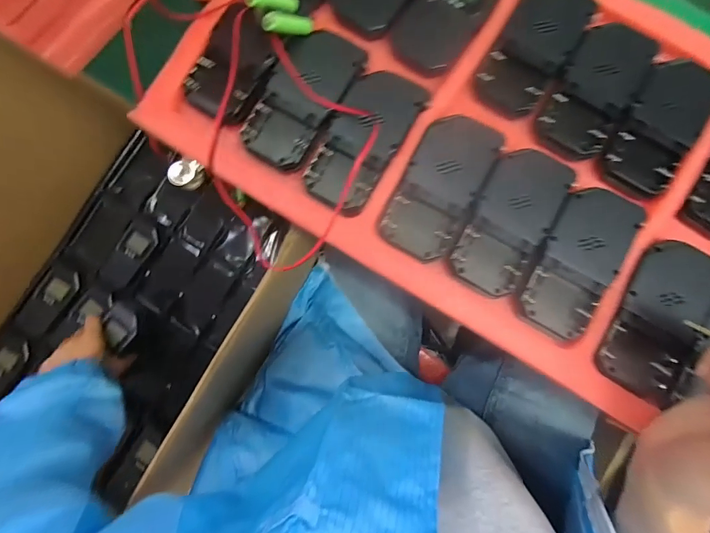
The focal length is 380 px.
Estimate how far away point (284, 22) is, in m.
0.280
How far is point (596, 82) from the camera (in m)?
0.299
